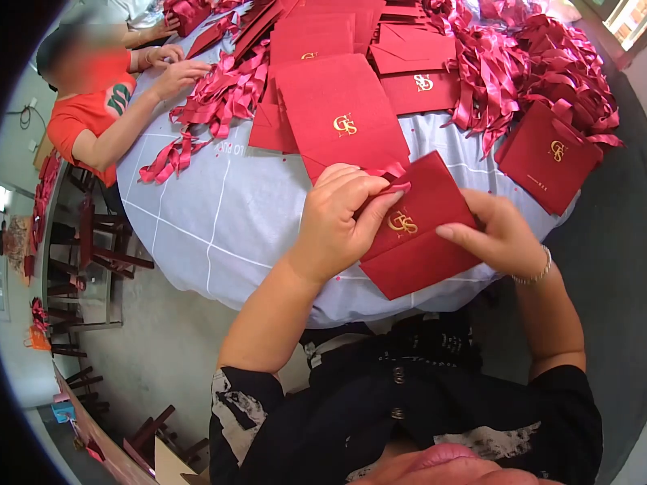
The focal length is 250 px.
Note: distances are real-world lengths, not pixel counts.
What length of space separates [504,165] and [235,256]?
0.438 m

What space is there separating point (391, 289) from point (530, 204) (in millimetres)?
266

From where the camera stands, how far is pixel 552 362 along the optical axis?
18.2 centimetres

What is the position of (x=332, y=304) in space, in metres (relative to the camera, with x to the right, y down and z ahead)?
(0.010, 0.080, 0.318)

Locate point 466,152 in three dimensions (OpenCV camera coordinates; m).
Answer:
(0.216, -0.142, 0.319)

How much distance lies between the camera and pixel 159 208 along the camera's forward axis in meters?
0.400

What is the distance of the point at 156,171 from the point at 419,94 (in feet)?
1.637

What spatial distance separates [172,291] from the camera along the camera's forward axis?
4.252ft

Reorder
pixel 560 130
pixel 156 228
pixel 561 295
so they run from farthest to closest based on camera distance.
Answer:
pixel 156 228 > pixel 560 130 > pixel 561 295

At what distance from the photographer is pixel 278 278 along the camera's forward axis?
0.266 m

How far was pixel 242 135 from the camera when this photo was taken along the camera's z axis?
391mm

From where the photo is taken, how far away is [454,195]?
0.209 metres

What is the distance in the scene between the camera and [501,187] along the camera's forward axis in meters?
0.306

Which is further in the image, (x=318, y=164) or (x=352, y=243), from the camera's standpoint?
(x=318, y=164)

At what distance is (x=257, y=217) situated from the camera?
1.177 feet

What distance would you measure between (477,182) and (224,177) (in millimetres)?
399

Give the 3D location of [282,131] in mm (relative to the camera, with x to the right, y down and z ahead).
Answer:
(-67, -166, 347)

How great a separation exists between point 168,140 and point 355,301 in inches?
20.02

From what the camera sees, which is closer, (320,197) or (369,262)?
(320,197)

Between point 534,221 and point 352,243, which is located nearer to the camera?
point 352,243

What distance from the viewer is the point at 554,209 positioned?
270mm

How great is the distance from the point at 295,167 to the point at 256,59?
242 millimetres

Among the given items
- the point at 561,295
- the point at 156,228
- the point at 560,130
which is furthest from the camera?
the point at 156,228
